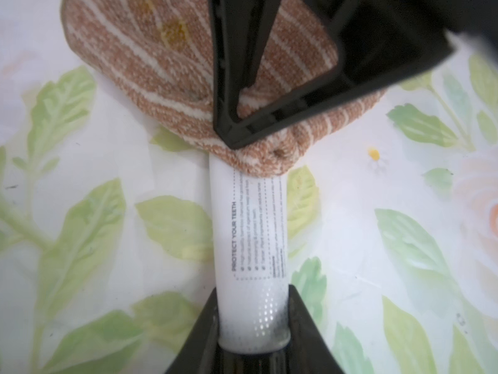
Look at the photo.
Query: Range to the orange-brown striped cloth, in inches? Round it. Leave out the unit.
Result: 4
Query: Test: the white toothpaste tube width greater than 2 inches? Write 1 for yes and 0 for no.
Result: 0
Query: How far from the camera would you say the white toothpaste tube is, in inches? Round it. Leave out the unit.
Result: 4
